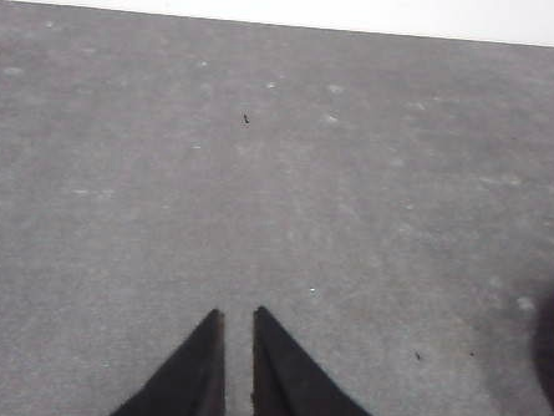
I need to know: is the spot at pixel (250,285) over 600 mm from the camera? nope
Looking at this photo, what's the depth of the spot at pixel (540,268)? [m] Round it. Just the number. 0.36
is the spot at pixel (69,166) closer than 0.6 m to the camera yep
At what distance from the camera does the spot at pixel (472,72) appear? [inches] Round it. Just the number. 26
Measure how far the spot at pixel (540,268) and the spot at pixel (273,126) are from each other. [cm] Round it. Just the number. 23
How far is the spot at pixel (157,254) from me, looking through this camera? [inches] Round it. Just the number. 13
